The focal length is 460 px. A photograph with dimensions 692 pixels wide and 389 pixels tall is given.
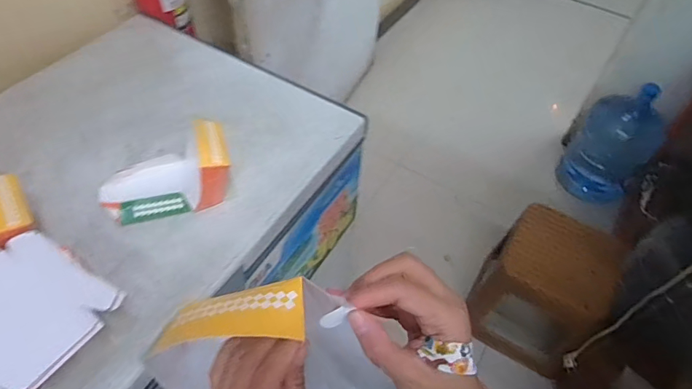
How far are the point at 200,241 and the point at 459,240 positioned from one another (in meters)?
1.368

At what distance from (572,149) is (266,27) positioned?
4.171 feet

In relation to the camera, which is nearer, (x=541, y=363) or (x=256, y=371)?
(x=256, y=371)

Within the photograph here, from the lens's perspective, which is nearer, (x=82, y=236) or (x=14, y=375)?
(x=14, y=375)

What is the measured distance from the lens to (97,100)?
2.916 feet

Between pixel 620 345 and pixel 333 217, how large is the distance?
2.941 feet

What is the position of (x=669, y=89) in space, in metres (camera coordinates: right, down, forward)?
(1.210, -0.392, 1.732)

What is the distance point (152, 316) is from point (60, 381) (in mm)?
127

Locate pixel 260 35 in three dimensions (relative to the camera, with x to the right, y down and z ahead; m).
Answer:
(-0.235, -0.436, 1.268)

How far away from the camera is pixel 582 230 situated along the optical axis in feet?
4.280

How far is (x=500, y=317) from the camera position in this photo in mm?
1454

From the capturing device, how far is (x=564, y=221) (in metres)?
1.324

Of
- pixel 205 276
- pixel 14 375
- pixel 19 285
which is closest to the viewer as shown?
pixel 14 375

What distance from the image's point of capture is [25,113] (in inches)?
33.94

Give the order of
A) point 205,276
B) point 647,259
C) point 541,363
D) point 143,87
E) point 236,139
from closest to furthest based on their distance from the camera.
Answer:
point 205,276 < point 236,139 < point 143,87 < point 647,259 < point 541,363

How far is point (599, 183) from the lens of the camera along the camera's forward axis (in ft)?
5.761

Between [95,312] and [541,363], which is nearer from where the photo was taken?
[95,312]

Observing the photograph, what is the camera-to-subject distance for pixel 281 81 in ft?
3.059

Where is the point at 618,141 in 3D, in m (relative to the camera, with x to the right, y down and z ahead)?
(0.980, -0.190, 1.665)

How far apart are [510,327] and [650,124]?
2.828 feet

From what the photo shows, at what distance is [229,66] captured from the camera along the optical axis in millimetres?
944

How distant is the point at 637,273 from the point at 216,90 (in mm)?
1183

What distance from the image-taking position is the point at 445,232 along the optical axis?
1880 mm
